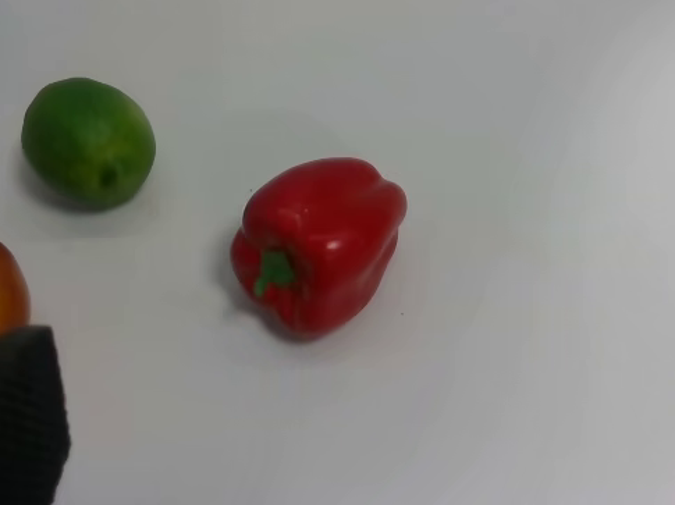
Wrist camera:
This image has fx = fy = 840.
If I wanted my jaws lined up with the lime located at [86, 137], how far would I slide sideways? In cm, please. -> 15.9 centimetres to the left
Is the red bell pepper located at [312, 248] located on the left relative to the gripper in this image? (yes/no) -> yes
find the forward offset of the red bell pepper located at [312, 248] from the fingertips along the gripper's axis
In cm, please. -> 23.2 centimetres
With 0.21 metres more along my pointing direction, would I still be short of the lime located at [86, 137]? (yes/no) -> yes
